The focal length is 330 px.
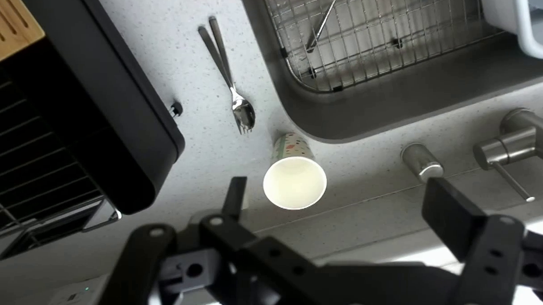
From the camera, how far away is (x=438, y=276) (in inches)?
3.61

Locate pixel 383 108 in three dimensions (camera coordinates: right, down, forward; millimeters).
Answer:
(212, -83, 620)

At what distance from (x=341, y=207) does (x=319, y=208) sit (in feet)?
0.13

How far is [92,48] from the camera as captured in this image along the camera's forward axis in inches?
13.96

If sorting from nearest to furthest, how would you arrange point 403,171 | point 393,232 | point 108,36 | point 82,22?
point 82,22 → point 108,36 → point 393,232 → point 403,171

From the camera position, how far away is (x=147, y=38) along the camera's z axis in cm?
47.6

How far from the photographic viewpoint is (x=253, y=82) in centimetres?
50.5

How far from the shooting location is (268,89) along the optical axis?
51.0 centimetres

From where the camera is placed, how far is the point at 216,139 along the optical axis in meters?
0.55

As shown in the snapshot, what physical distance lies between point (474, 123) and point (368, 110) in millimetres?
180

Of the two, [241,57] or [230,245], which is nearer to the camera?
[230,245]

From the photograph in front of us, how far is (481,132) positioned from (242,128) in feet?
1.30

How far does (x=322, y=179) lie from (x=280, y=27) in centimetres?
37.2

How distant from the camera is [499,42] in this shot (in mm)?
675

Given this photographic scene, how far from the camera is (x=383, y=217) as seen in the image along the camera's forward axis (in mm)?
555

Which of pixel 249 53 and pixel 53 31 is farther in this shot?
pixel 249 53

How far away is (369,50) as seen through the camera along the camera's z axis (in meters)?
0.71

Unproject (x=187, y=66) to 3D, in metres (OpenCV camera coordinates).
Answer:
(-0.125, -0.128, 0.494)

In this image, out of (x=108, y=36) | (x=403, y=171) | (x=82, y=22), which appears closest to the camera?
(x=82, y=22)

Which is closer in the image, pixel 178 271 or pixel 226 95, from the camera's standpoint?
pixel 178 271

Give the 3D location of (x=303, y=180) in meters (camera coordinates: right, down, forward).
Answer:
(0.046, 0.040, 0.474)

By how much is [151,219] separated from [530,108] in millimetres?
683

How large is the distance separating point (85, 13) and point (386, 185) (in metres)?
0.52
